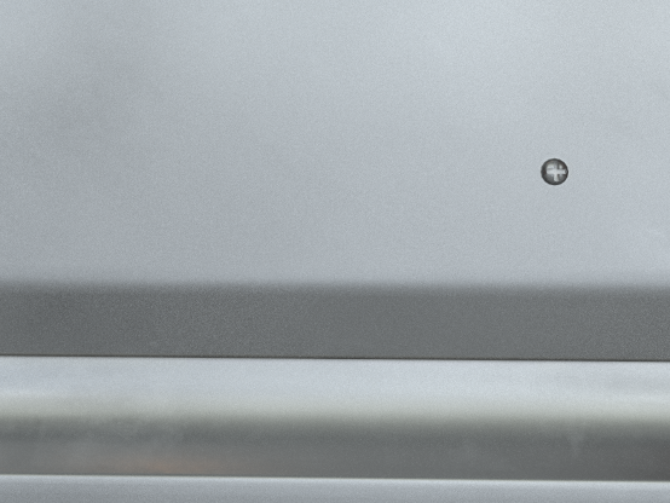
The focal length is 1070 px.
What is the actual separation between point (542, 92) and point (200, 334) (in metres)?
0.13

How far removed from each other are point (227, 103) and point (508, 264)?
0.33 feet

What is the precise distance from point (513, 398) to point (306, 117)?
0.36 ft

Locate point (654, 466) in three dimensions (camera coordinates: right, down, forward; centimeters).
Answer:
(10, 6, 34)

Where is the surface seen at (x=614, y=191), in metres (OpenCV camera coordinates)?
(0.09, -0.02, 0.34)

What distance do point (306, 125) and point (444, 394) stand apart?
0.31 feet

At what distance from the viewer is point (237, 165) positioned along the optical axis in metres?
0.34

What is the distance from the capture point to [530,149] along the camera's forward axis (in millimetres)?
341

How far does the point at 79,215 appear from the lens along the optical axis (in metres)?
0.33

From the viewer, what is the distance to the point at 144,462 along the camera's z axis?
0.33 m

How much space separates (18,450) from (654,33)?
238 millimetres

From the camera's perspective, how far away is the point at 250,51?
0.33 m

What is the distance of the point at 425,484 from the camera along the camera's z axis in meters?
0.33

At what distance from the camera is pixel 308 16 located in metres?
0.34

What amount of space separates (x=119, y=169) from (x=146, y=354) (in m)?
0.06

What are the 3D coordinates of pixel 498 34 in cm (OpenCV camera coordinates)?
(5, -7, 34)

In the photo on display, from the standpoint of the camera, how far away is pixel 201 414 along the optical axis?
0.34 m

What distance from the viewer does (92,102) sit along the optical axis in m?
0.33
